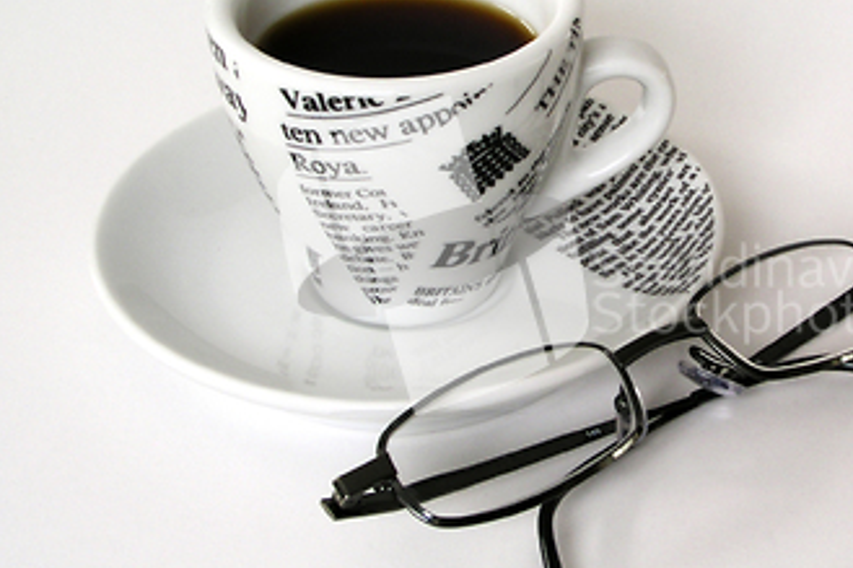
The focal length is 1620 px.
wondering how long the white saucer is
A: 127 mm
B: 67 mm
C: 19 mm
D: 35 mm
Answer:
A
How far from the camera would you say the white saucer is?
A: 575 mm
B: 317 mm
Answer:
B
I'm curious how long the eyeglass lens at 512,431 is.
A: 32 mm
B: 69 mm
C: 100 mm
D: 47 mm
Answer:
D
